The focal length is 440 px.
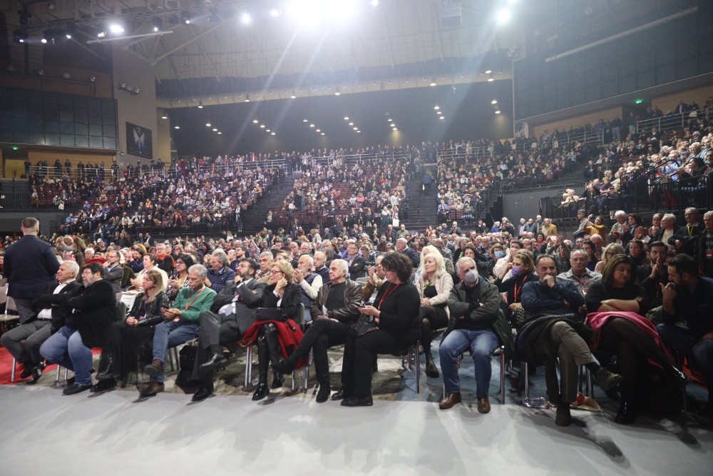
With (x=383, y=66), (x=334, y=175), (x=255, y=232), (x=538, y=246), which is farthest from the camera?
(x=383, y=66)

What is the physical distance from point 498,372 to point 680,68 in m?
17.8

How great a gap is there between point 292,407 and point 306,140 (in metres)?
28.3

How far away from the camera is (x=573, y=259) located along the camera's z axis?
4254mm

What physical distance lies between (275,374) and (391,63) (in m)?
23.6

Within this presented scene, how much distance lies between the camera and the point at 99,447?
321 cm

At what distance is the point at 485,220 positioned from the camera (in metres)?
15.8

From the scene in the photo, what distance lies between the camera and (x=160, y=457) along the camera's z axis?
3025 mm

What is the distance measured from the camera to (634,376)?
126 inches

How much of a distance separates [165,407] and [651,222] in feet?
30.9

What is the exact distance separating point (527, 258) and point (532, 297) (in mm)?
638

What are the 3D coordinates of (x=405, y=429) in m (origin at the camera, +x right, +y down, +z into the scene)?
(0.37, 1.44, 3.30)

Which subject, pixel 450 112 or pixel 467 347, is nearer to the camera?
pixel 467 347

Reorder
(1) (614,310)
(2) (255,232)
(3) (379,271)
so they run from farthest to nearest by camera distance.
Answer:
1. (2) (255,232)
2. (3) (379,271)
3. (1) (614,310)

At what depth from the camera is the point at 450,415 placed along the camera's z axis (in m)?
3.49

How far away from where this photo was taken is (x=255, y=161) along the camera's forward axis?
24391mm

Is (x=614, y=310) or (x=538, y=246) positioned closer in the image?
(x=614, y=310)

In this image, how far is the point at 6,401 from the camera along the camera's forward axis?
13.8 ft

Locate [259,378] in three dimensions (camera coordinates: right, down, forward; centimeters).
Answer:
(-91, 131, 407)

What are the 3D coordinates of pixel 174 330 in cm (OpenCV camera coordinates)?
(-188, 95, 451)

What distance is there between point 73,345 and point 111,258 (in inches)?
71.0

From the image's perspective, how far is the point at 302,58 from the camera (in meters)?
25.0

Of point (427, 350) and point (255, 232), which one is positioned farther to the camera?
point (255, 232)
